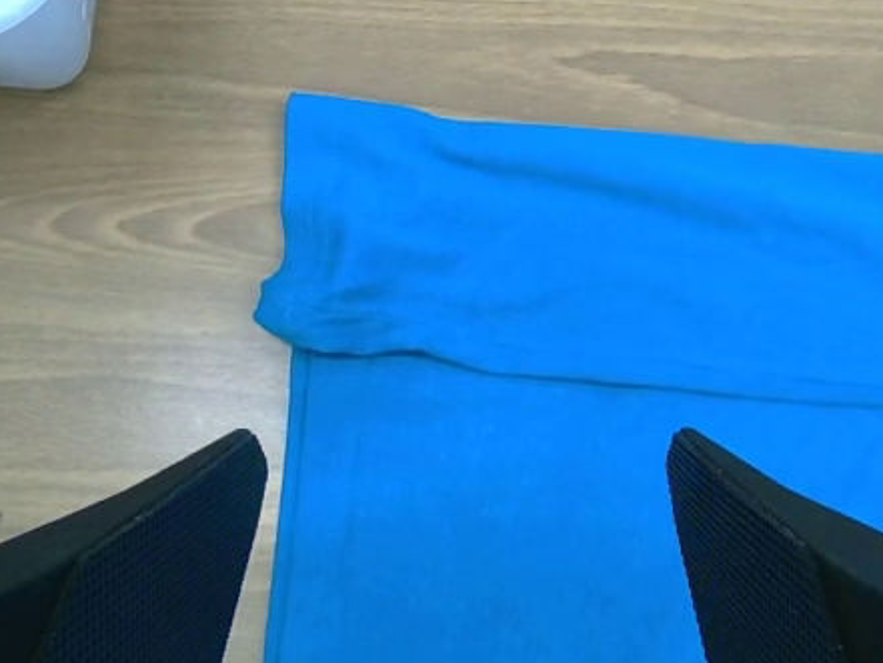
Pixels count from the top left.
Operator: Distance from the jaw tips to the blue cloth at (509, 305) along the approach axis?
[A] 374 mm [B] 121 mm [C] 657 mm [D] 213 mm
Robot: B
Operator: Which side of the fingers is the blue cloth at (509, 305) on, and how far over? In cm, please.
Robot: 1.2 cm to the right
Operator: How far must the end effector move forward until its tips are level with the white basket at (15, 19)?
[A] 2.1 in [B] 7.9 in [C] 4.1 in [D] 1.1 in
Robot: C
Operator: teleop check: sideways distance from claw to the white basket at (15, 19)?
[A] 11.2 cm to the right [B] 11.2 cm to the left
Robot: B
